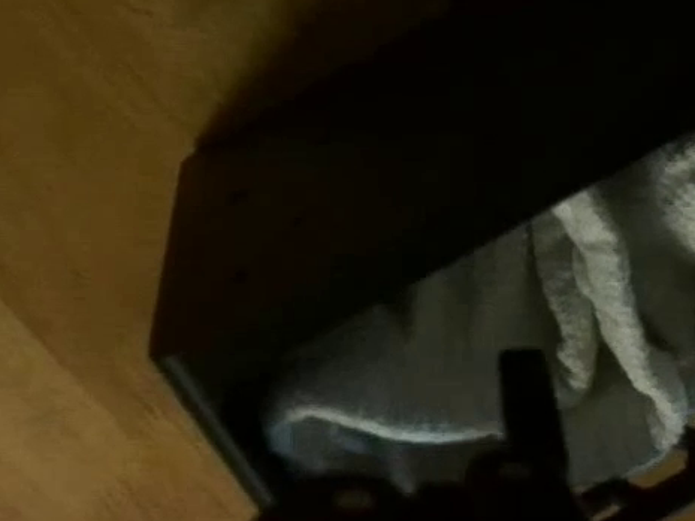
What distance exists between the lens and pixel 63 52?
29.8 centimetres

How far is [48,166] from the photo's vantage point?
0.308 metres

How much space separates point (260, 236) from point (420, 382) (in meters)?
0.042

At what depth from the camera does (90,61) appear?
0.982 ft

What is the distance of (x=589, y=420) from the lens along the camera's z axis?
218mm

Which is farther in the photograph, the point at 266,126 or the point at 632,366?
the point at 266,126

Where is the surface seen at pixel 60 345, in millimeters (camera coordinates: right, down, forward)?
(-82, 25, 327)

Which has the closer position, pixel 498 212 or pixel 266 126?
pixel 498 212

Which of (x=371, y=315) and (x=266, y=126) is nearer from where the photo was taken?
(x=371, y=315)

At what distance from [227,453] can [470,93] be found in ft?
0.293

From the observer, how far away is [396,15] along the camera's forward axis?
30.1cm

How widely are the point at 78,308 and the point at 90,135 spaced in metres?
0.051

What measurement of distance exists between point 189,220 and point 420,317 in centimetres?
6.2

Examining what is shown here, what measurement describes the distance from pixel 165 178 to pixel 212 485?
0.100 m

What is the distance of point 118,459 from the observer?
0.341m

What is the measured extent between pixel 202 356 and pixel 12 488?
0.185 meters

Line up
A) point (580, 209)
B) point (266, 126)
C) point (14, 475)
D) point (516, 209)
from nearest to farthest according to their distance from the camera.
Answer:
point (516, 209) < point (580, 209) < point (266, 126) < point (14, 475)

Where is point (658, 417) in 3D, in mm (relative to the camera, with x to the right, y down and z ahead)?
(60, 30, 206)

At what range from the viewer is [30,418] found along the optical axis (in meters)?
0.334

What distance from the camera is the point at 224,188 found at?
25.8 centimetres

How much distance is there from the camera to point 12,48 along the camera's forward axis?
0.297m

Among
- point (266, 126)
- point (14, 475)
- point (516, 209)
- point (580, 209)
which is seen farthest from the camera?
point (14, 475)

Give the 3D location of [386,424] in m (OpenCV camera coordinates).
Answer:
(0.007, 0.030, 0.200)
